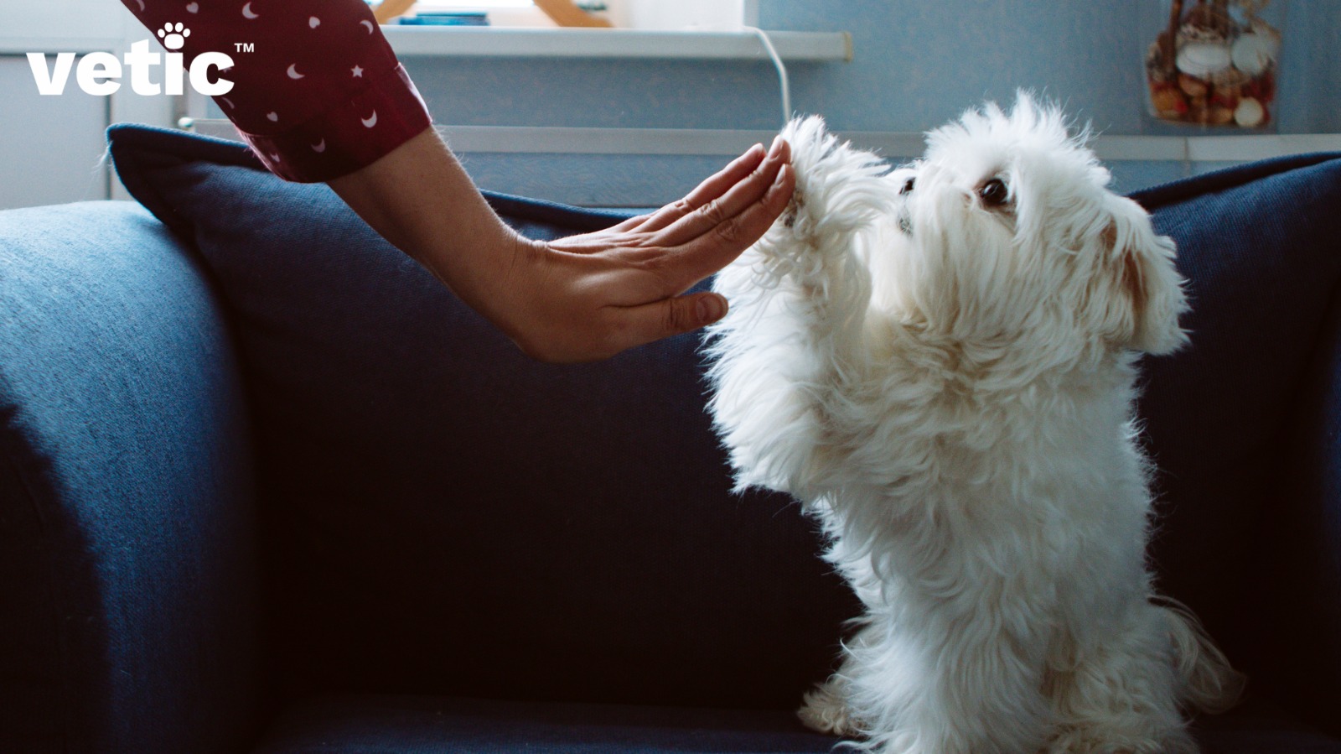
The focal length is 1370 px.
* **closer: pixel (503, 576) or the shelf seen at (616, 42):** Pixel (503, 576)
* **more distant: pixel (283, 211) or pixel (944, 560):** Pixel (283, 211)
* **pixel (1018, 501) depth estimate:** 100 centimeters
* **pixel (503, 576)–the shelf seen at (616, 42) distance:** 65 centimeters
